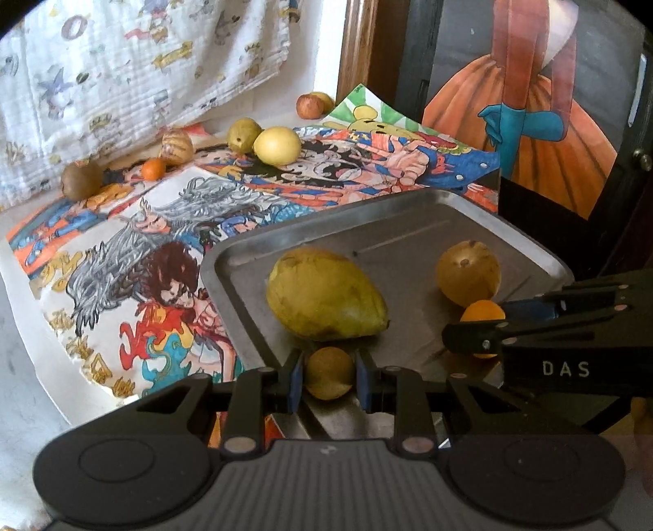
1. How far are point 414,218 and the round yellow-brown fruit near 467,272 from each other?
I get 5.2 inches.
2. How far are point 400,395 and the yellow-green mango near 327,294 from each other?
I get 3.1 inches.
3. How far are the metal tray near 220,262 and the printed white cloth near 123,61 from each other?
I get 13.2 inches.
4. How far are the small round brown fruit near 329,368 and point 339,332 from each other?
I get 1.0 inches.
5. How far are point 154,183 and point 96,115 from each other?
I get 5.4 inches.
6. How far are point 351,365 and point 485,343 from each other?
I get 2.8 inches.
7. The printed white cloth near 123,61 or the round yellow-brown fruit near 467,272: which one is farther away from the camera?
The more distant is the printed white cloth.
8. Find the depth of the metal tray near 220,262.
That's 8.7 inches.
